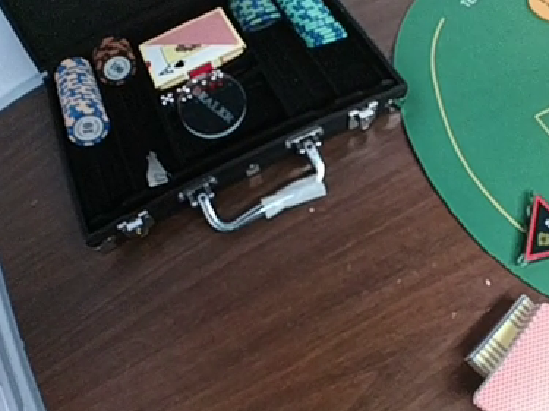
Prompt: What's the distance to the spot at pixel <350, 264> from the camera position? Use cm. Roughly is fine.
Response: Its depth is about 38 cm.

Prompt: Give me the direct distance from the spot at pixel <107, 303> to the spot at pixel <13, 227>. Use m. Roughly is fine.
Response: Around 0.14 m, point to point.

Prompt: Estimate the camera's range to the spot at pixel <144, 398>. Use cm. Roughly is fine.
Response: Depth: 35 cm.

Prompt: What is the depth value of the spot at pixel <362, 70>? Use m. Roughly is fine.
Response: It's 0.43 m away.

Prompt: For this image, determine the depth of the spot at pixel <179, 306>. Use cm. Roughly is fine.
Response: 38 cm or so.

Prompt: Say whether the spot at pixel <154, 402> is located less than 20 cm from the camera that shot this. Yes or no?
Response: No

